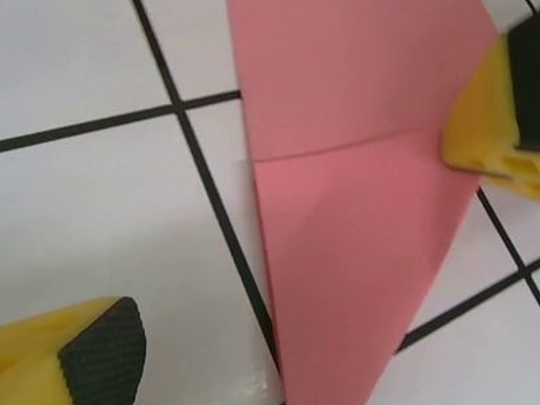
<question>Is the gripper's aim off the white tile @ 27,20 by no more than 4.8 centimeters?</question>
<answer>no</answer>
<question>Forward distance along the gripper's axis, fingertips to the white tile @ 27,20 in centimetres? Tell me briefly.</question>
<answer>I'd say 10.3 centimeters.</answer>
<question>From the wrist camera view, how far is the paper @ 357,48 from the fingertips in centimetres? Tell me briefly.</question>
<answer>About 14.9 centimeters.</answer>
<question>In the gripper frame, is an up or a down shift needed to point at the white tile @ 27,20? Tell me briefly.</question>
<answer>It's up.</answer>
